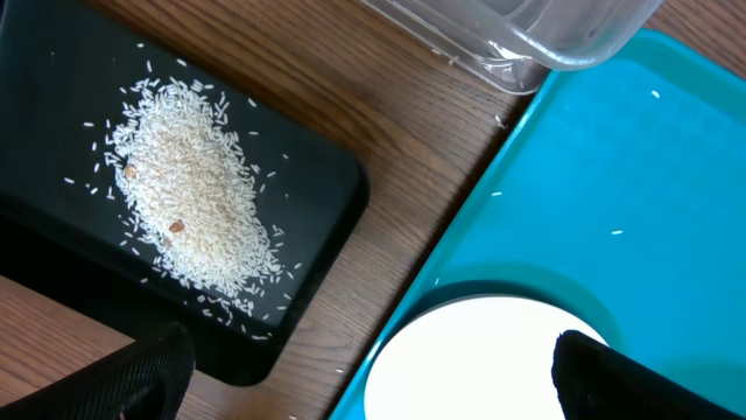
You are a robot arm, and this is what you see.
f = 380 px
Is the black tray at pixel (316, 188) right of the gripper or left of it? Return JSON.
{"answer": "left"}

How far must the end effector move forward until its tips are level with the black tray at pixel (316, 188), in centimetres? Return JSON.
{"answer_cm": 17.0}

